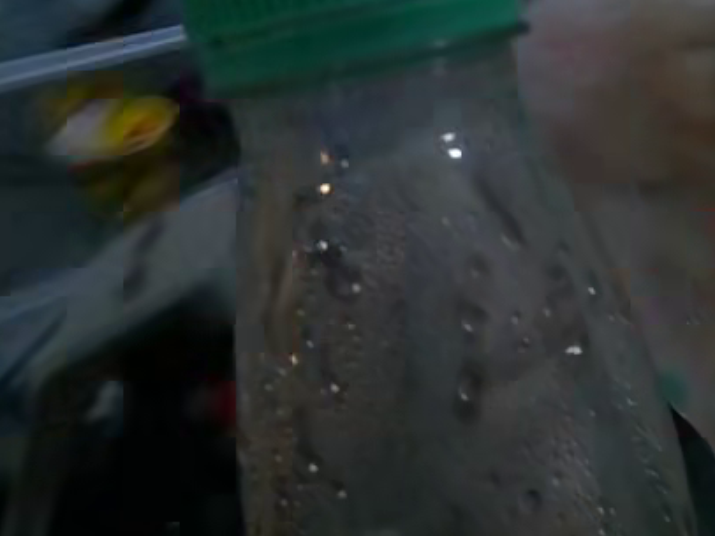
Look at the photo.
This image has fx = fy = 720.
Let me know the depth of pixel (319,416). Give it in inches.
2.7
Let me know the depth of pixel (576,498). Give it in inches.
2.5
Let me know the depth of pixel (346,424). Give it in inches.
2.7
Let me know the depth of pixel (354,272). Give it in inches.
2.6
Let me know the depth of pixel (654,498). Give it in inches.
2.6
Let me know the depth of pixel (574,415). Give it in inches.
2.6
